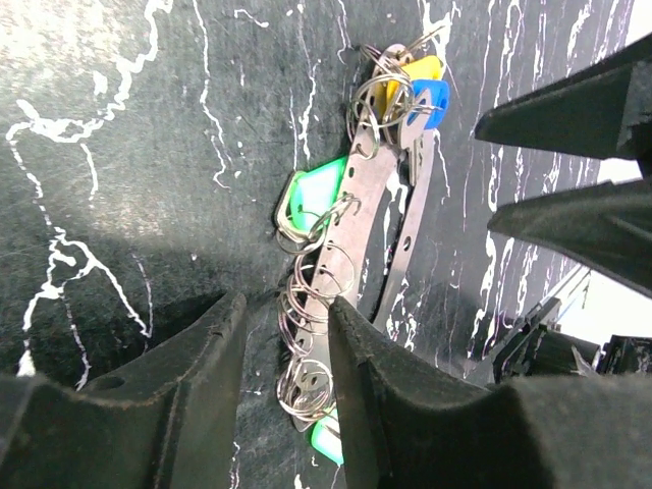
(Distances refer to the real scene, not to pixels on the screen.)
how far the point at (359, 451) from the point at (7, 85)
0.100 m.
does the point at (359, 451) sit further than 0.1 m away from the lens
Reply YES or NO.
NO.
Report the depth value at the point at (7, 85).
0.086 m.
Of the point at (185, 274) and the point at (565, 225), which is a longer way from the camera?
The point at (565, 225).
How far off is the point at (373, 144) from whoever took this picture?
0.188 m.
Depth to the point at (599, 239), please.
0.169 m.
Camera-to-point at (146, 358) range?
0.086 m.
